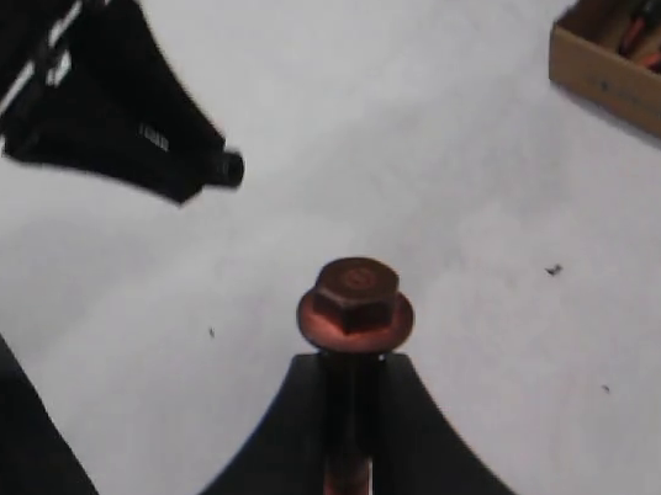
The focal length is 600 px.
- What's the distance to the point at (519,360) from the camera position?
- About 0.365m from the camera.
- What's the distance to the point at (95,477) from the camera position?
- About 0.402m from the camera.
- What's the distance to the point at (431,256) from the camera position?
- About 0.401m from the camera.
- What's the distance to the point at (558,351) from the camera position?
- About 0.362m from the camera.
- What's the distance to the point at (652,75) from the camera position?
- About 0.362m from the camera.
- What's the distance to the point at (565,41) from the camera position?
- About 0.393m from the camera.
